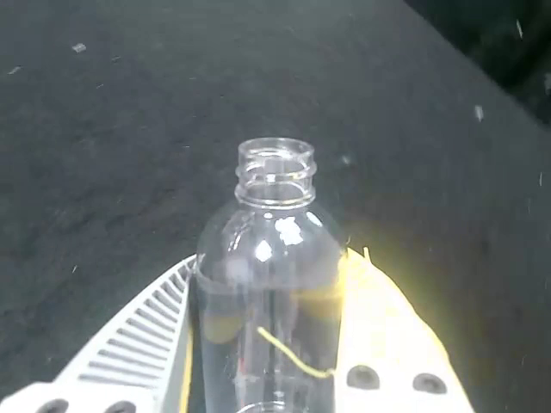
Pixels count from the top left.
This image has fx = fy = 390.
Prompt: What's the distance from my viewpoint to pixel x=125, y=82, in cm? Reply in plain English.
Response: Seen from the camera, pixel x=125, y=82 lies at a depth of 25.9 cm.

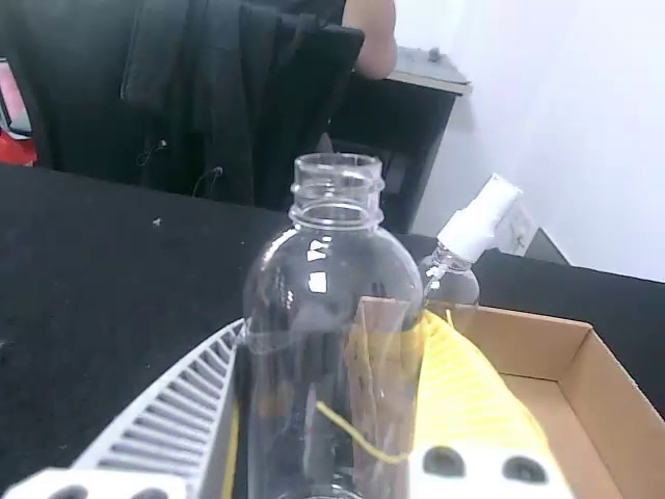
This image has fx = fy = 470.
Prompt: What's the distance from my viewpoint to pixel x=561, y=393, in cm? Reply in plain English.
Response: Seen from the camera, pixel x=561, y=393 lies at a depth of 32.3 cm.

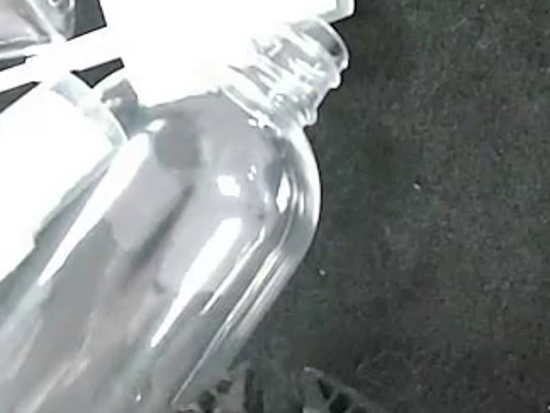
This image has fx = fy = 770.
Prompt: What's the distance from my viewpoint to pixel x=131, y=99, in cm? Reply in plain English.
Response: Seen from the camera, pixel x=131, y=99 lies at a depth of 14.7 cm.

